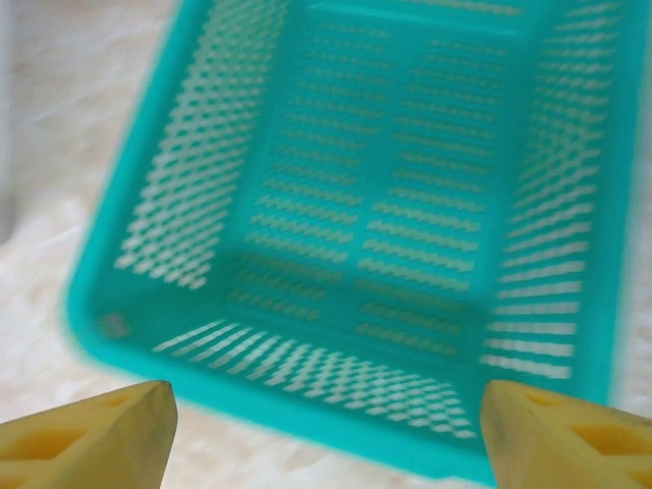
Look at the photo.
the teal basket at column 387, row 204 left or right of hand = right
the teal basket at column 387, row 204 forward separation from the jaw tips along the gripper's axis (millimeters) = 218
